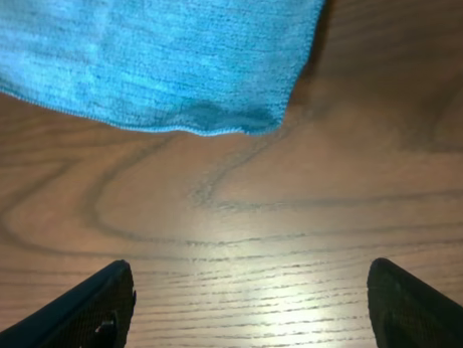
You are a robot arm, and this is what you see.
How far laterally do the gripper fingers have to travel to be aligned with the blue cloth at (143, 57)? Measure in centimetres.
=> Left 7.1 cm
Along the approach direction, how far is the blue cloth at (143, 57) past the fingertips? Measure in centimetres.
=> 16.0 cm
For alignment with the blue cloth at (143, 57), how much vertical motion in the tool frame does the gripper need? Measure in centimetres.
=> Up 4.6 cm
